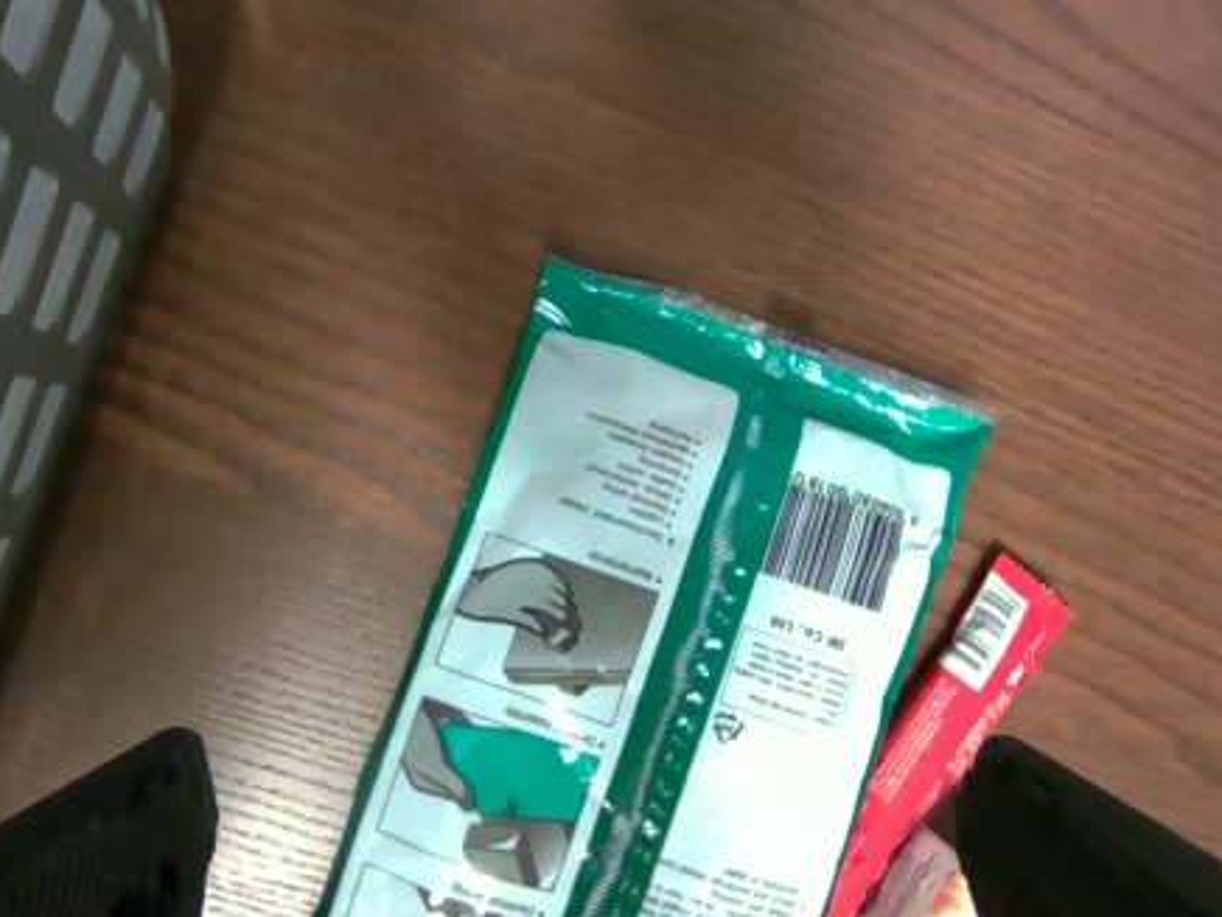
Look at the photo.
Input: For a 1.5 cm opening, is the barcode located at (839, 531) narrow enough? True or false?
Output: False.
